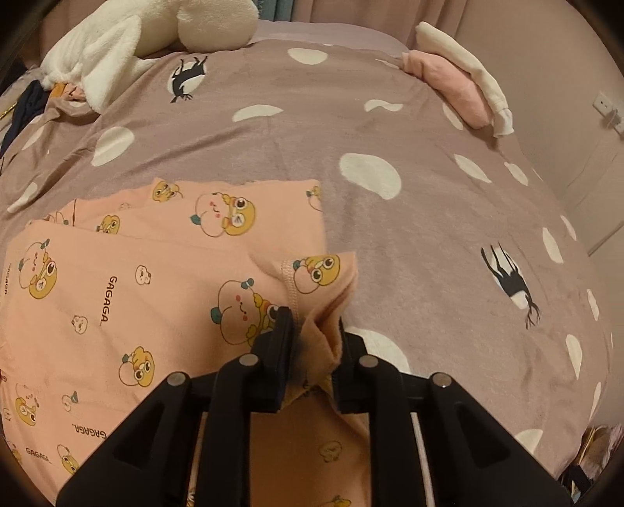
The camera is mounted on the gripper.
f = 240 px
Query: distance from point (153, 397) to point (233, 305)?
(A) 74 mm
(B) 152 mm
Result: (A) 74 mm
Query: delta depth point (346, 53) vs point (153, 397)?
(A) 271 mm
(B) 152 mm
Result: (A) 271 mm
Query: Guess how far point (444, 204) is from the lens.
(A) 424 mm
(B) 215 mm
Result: (B) 215 mm
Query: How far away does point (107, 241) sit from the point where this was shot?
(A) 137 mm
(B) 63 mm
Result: (A) 137 mm
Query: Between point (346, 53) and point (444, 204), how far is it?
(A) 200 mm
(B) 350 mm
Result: (B) 350 mm
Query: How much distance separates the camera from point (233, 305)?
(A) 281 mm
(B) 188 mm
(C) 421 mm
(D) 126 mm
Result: (D) 126 mm
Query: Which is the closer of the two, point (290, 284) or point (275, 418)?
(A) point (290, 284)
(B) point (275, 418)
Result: (B) point (275, 418)
